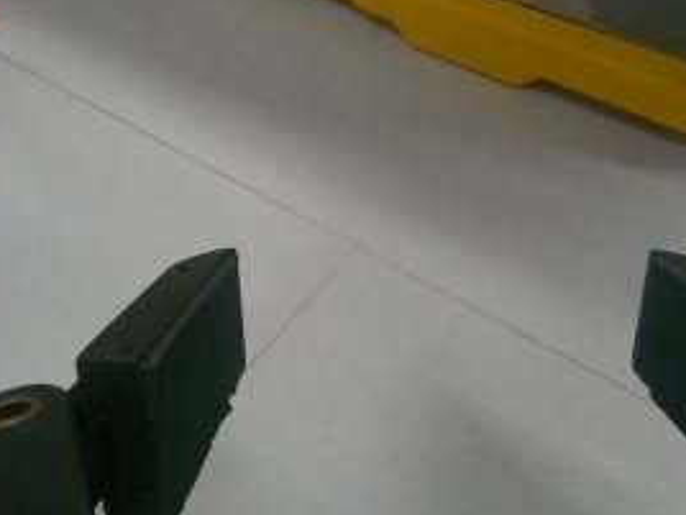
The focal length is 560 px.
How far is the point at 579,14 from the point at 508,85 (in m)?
0.036

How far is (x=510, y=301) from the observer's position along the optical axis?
157 mm

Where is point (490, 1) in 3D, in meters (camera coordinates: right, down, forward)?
(0.054, -0.094, 0.199)

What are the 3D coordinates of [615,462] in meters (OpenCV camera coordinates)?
(0.066, 0.049, 0.129)

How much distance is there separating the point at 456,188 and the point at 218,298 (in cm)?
11.4

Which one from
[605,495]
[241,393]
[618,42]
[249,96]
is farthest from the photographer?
[249,96]

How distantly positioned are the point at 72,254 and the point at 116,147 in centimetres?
4.7

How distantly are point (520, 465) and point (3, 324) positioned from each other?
0.143 meters

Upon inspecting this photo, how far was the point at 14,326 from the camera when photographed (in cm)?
16.0

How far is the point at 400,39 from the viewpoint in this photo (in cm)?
23.4

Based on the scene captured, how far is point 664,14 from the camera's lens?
0.569 feet

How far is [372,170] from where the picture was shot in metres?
0.190

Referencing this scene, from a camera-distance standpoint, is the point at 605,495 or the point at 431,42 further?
the point at 431,42

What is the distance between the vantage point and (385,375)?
5.72 inches

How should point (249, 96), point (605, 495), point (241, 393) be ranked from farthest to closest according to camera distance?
point (249, 96)
point (241, 393)
point (605, 495)

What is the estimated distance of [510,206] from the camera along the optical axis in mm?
178

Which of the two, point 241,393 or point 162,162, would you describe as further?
point 162,162

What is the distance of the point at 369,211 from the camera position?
0.179 m

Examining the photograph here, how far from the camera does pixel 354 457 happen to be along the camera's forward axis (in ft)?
0.438

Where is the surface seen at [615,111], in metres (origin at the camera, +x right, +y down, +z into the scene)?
(0.104, -0.056, 0.203)

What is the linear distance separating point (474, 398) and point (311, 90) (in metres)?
0.134

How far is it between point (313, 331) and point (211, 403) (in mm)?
70

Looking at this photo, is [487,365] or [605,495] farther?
[487,365]
